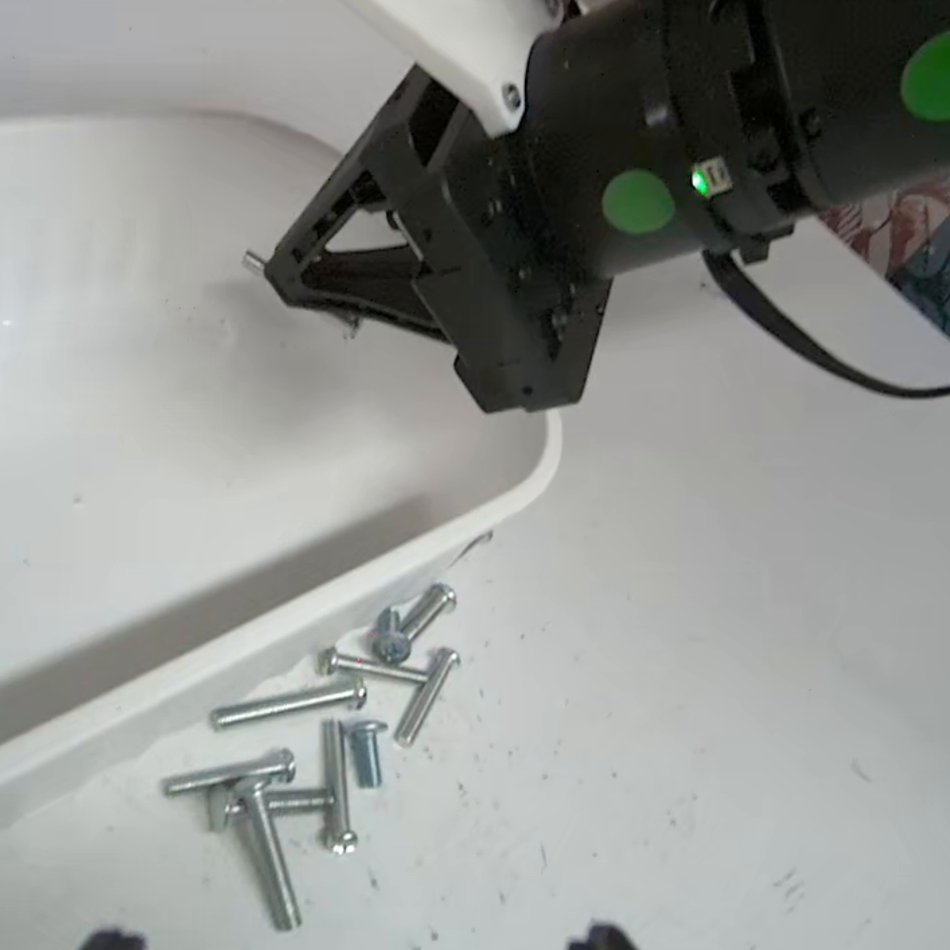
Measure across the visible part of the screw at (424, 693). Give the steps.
Physical size ~ 3.2 cm
Opposite edges: (397, 743), (451, 648)
Size in the image = sqrt((451 - 397)**2 + (743 - 648)**2) = 109 px
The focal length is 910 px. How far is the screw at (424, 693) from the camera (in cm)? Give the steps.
Depth = focal length * physical size / size in the image = 910 * 3.2 / 109 = 26.7 cm
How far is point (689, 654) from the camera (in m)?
0.327
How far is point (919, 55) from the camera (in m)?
0.152
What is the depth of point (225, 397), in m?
0.316
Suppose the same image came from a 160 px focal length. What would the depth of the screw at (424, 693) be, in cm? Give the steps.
Depth = focal length * physical size / size in the image = 160 * 3.2 / 109 = 4.7 cm
